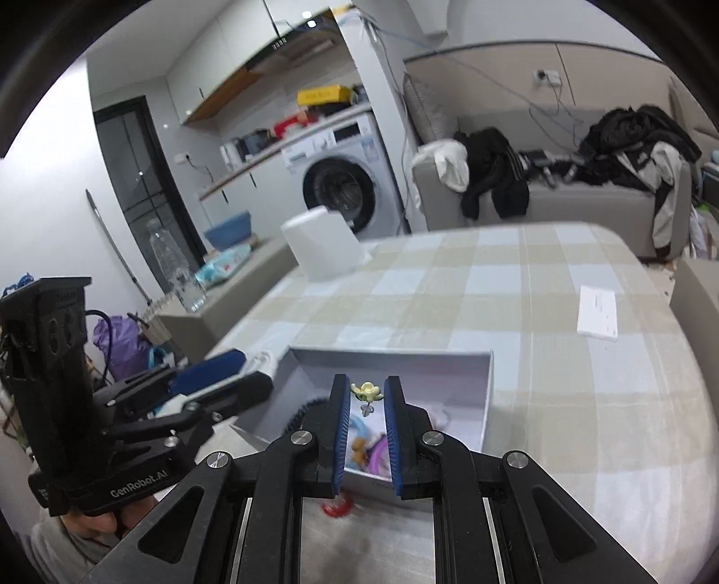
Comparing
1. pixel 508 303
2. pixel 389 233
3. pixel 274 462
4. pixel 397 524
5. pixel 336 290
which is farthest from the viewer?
pixel 389 233

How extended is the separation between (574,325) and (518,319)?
65 mm

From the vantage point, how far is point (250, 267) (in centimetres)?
61.0

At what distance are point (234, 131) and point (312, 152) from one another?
1.40 meters

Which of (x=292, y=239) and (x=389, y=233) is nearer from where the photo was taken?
(x=292, y=239)

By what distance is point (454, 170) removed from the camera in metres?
0.96

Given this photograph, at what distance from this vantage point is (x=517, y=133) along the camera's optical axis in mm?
1144

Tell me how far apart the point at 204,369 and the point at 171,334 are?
66.0 cm

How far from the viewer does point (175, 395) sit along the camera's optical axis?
15.2 cm

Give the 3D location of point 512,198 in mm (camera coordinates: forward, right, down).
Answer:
(918, 568, -448)

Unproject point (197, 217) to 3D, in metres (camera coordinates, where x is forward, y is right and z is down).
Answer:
(2.022, -1.511, -0.844)

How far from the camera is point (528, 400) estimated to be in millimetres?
193

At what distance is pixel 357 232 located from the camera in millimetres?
1483

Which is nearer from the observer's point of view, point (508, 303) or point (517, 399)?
point (517, 399)

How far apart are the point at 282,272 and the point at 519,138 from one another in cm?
146.2

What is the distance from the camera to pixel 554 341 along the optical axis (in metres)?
0.23

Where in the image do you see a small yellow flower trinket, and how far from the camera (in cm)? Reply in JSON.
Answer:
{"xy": [367, 392], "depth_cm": 12.7}

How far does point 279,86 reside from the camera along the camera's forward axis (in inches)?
62.34
